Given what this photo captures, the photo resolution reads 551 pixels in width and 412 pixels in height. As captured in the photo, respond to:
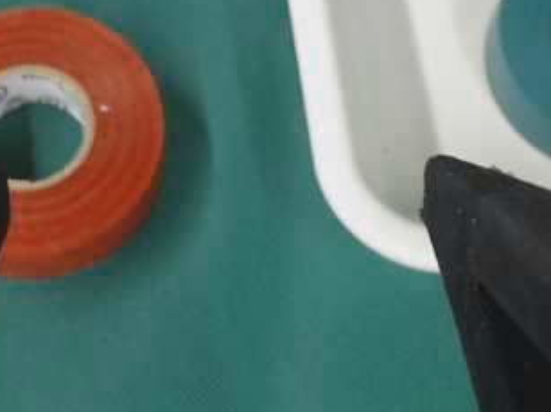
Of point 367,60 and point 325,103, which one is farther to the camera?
point 367,60

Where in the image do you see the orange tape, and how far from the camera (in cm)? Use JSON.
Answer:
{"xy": [26, 138], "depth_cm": 32.3}

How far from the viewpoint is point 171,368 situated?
0.303m

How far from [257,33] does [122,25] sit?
0.039 metres

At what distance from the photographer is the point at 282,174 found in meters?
0.324

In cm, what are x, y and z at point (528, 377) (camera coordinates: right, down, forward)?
(2.7, 1.9, 12.9)

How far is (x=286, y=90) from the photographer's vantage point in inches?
13.11

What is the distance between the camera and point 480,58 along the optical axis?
339 millimetres

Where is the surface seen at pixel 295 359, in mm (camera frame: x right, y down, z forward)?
(5, 40, 306)

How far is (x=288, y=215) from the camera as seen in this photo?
31.9 centimetres

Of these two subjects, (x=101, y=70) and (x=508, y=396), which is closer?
(x=508, y=396)

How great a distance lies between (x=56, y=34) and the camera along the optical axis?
1.042ft

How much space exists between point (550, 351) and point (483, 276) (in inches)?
0.84

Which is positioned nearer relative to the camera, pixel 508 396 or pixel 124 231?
pixel 508 396

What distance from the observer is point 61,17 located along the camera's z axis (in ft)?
1.047

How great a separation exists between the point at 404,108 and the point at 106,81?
85 mm

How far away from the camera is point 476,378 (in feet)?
0.452

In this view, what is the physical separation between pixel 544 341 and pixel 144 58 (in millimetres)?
236
